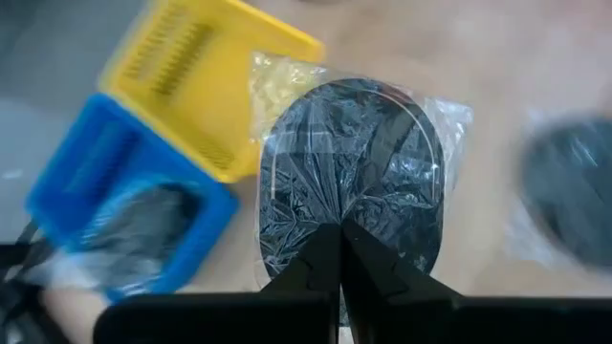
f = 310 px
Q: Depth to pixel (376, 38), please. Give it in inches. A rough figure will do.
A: Approximately 10 in.
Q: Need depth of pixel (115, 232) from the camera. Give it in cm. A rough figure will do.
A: About 23 cm.
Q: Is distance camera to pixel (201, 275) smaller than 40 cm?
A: yes
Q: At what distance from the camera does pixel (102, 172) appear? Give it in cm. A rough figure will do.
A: That's 29 cm.
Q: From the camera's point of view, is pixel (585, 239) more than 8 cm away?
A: yes
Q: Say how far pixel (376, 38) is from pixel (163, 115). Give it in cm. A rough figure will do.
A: Estimated: 19 cm.
